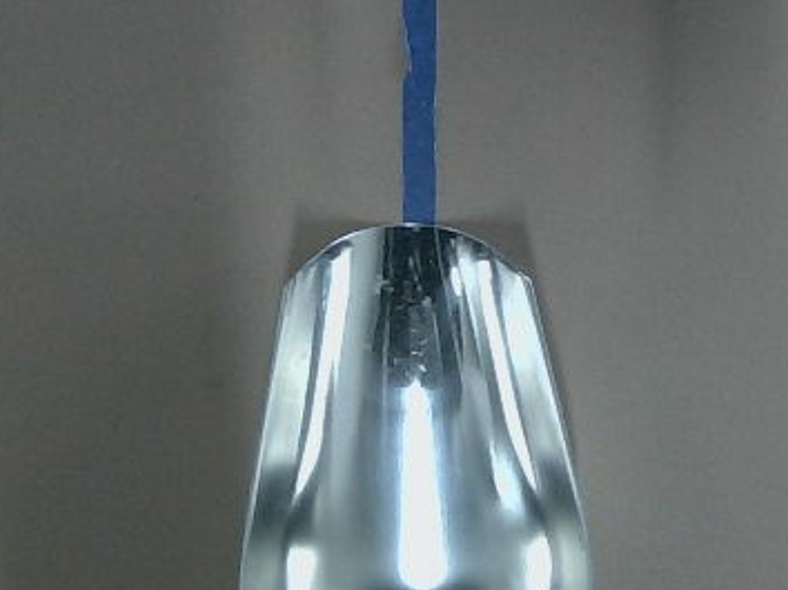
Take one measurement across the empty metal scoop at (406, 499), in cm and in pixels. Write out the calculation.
Real span ≈ 9.5 cm
Edge pixels: (252, 499), (579, 499)
Span in pixels = 579 - 252 = 327 px
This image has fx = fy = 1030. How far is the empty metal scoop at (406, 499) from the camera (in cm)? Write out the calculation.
Depth = focal length × real span / span in pixels = 1030 × 9.5 / 327 = 29.9 cm
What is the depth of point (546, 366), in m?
0.305
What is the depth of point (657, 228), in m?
0.311
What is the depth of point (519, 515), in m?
0.299
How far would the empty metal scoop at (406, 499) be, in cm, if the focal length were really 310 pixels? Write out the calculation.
Depth = focal length × real span / span in pixels = 310 × 9.5 / 327 = 9.0 cm
